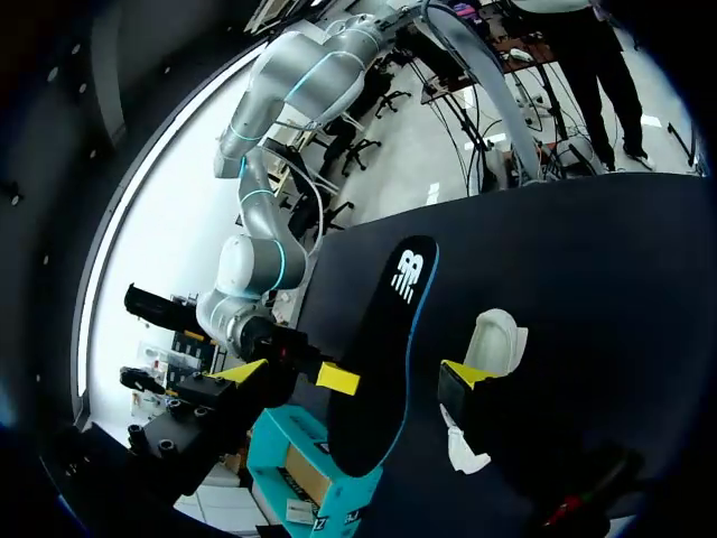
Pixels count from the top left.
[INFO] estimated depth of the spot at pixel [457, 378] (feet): 0.3
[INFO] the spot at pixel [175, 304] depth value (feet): 5.8
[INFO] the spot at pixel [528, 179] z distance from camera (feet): 2.6
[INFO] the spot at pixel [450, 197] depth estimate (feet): 5.2
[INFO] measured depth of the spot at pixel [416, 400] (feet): 1.5
